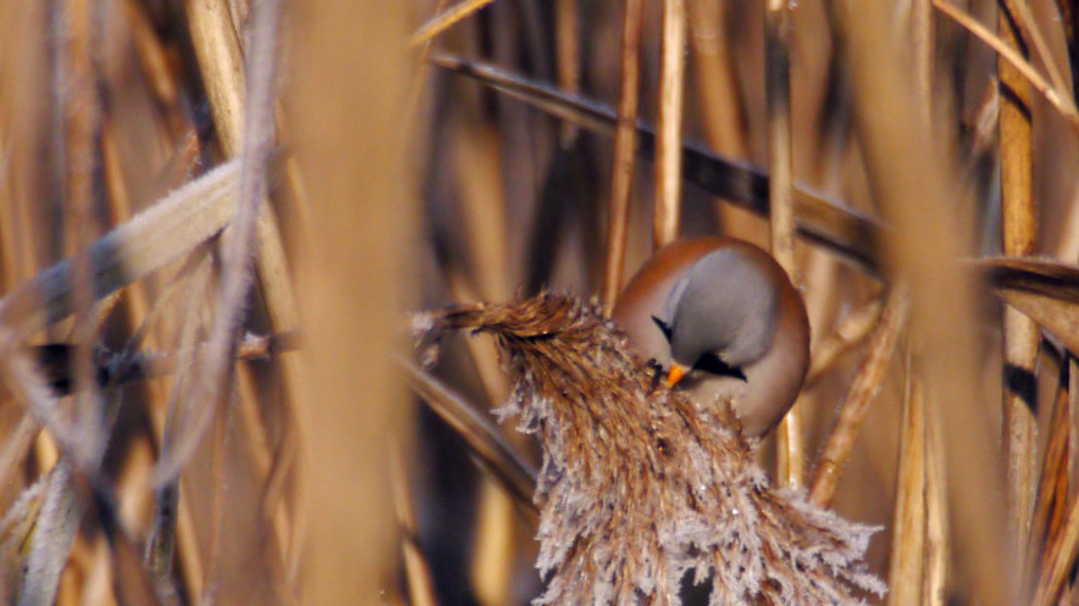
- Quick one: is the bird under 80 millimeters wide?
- Yes.
